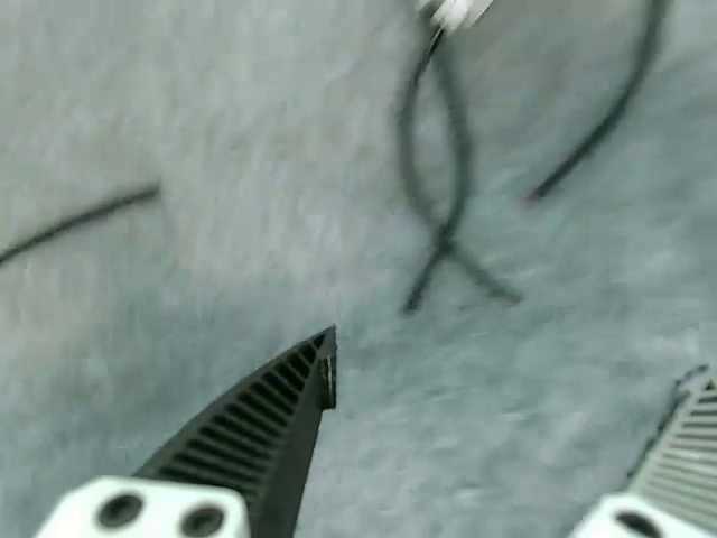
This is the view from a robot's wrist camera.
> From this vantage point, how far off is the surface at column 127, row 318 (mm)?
221 mm
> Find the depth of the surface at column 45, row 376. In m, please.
0.228 m
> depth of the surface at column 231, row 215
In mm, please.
216 mm
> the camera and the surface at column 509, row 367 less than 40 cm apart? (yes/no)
yes
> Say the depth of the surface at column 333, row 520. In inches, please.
7.1 in
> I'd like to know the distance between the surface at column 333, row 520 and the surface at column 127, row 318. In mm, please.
121 mm
